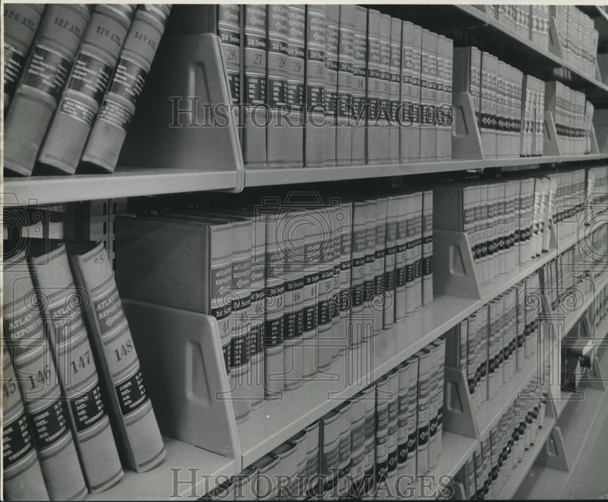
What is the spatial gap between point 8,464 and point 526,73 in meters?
2.43

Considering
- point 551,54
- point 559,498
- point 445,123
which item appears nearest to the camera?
point 445,123

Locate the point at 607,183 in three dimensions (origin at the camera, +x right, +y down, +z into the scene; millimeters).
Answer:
(1826, -405, 3514)

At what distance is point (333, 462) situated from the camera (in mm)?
1097

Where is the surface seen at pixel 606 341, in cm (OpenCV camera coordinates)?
(179, 53, 344)

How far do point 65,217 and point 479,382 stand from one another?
129 cm

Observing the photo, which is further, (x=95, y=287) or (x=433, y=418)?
(x=433, y=418)

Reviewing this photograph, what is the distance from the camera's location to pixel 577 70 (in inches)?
93.7

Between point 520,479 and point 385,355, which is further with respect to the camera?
point 520,479

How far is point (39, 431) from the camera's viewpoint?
64 cm

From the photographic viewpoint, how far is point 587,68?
278 cm

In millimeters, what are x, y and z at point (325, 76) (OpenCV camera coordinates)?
(37, -300, 1006)

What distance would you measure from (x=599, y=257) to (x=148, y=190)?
3366 mm

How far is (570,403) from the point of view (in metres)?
3.25

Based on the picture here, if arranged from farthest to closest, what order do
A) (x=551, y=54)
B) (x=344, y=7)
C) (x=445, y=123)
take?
(x=551, y=54), (x=445, y=123), (x=344, y=7)

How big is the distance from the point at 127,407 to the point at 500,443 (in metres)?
1.57

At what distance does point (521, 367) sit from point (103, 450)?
1768mm

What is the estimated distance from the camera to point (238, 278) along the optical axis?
34.7 inches

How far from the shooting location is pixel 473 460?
5.78 ft

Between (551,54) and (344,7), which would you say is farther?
(551,54)

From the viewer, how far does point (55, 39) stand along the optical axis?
2.02 feet

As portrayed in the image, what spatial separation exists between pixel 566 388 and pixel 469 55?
2.16m

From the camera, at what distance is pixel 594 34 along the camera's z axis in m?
2.91
